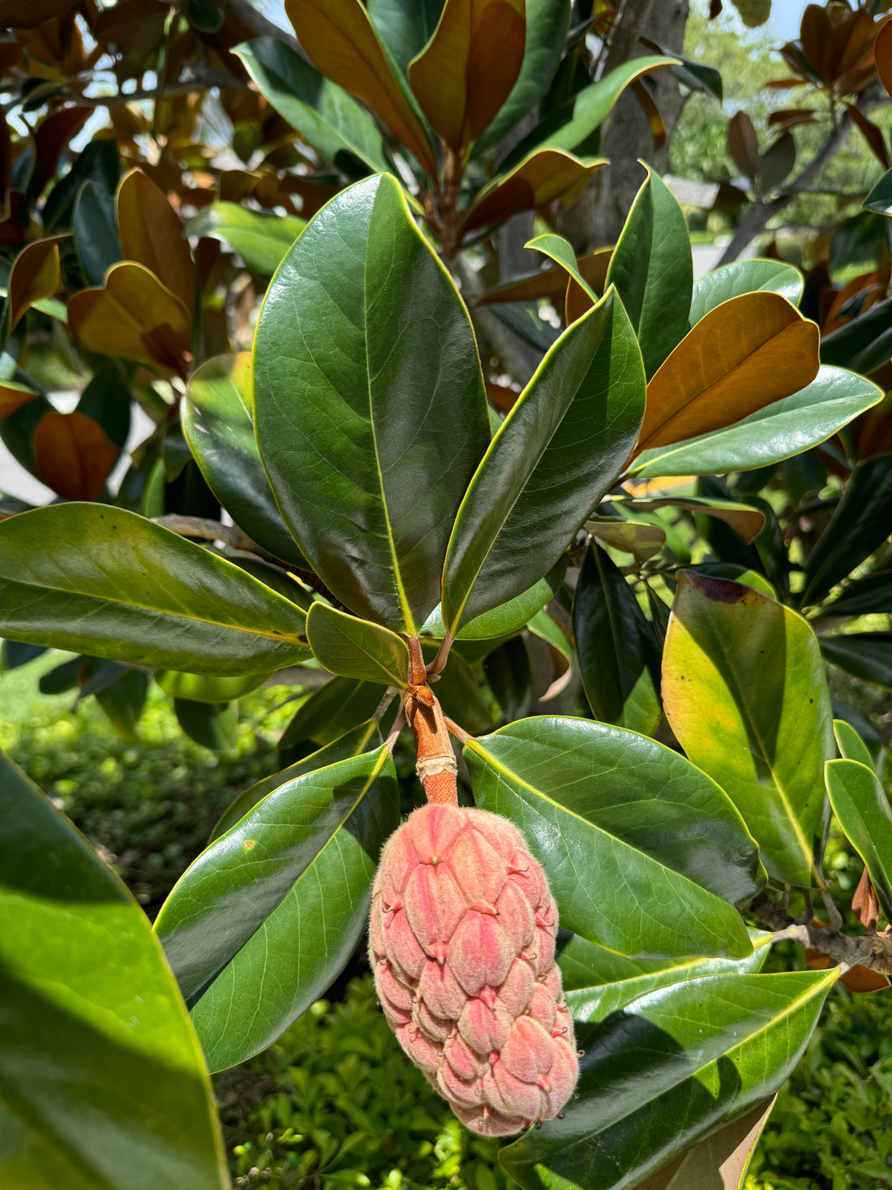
Q: Give an estimate of the overall length of the glossy green leaf @ <369, 404>.
A: That's around 14.0 cm.
Q: Check whether the width of the glossy green leaf @ <369, 404> is under 10 cm.
A: Yes.
Q: Can you tell how far the glossy green leaf @ <369, 404> is from the camera?
A: Estimated at 35.6 cm.
